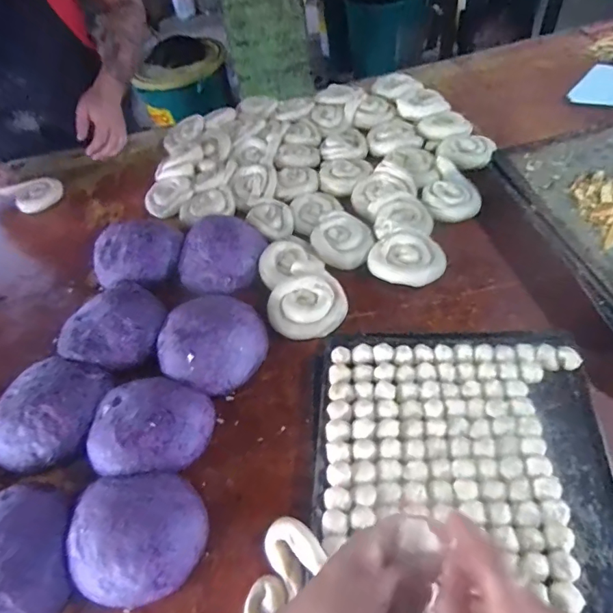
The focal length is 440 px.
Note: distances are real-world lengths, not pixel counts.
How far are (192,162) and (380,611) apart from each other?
856 millimetres

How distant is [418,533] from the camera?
1.113 ft

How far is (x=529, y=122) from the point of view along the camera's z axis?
96.8cm

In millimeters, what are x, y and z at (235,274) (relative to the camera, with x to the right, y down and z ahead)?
(-118, -54, 726)

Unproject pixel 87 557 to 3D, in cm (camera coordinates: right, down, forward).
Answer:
(-23.9, 27.4, 47.7)

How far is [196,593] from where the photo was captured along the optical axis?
0.491m

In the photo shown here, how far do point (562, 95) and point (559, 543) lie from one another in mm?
928

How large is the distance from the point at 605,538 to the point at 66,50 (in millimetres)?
1343

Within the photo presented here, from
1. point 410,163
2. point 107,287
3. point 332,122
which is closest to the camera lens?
point 107,287

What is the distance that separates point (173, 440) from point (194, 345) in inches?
5.30

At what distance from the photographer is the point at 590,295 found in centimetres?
59.5

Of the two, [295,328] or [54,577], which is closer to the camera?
[54,577]

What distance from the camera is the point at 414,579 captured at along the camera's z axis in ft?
1.071

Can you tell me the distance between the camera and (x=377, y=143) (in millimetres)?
911

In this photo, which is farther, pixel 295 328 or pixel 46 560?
pixel 295 328

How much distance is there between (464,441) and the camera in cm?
51.5

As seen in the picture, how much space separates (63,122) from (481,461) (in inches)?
48.33

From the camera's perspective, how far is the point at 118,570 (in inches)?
18.52

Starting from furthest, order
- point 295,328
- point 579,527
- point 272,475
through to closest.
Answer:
point 295,328 > point 272,475 > point 579,527

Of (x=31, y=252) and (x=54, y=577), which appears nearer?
(x=54, y=577)

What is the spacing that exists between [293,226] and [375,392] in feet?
1.231

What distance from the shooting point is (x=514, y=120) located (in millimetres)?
982

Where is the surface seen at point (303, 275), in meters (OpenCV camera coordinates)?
(-0.005, -0.050, 0.698)
